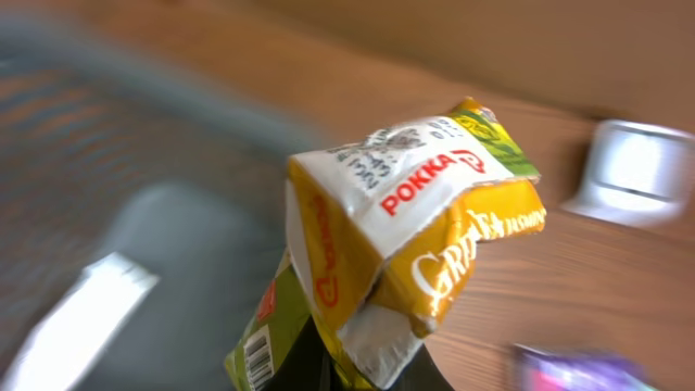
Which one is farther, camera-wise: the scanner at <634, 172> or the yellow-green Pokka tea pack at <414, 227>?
The scanner
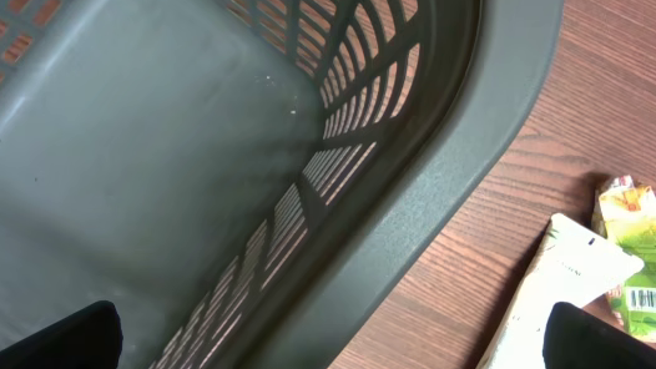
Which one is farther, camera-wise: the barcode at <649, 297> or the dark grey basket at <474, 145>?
The barcode
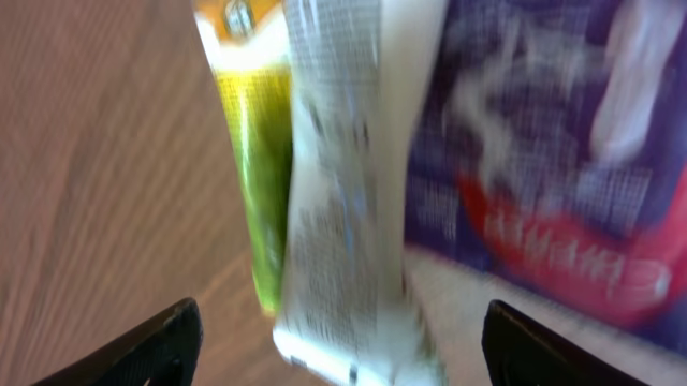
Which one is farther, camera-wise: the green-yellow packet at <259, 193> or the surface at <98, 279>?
The surface at <98, 279>
